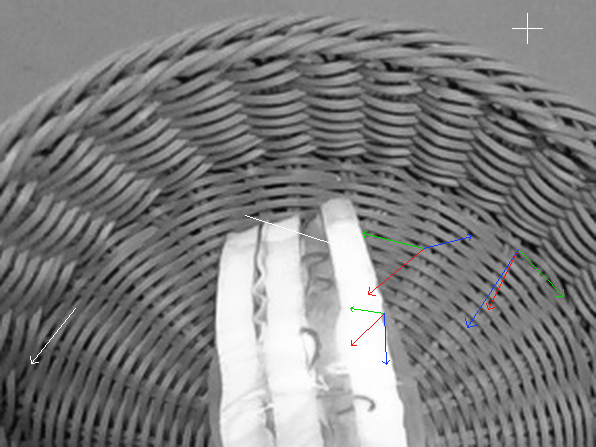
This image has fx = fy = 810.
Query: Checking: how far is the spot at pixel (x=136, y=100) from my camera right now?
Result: 0.263 meters
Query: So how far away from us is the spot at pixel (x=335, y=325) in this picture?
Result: 0.230 meters
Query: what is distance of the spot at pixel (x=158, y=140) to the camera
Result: 0.279 meters
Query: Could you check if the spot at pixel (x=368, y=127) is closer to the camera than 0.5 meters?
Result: yep
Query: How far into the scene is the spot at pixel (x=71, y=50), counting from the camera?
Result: 0.318 meters
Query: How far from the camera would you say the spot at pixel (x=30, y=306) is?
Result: 0.289 meters
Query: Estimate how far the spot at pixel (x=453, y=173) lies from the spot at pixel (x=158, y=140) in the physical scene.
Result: 0.102 meters
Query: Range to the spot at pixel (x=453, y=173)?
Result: 0.290 meters
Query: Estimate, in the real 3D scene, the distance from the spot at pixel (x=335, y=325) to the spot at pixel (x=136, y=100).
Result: 0.095 meters
